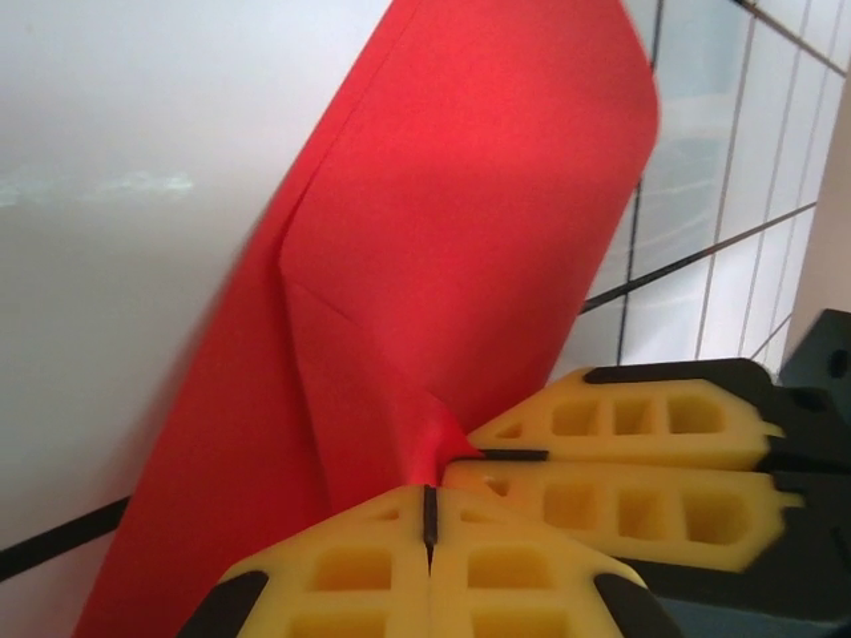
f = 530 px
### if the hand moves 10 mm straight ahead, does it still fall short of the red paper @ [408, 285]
yep

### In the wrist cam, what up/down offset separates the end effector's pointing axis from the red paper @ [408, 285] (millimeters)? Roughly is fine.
up 34 mm

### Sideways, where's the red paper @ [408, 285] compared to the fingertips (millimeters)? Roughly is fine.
left 4 mm

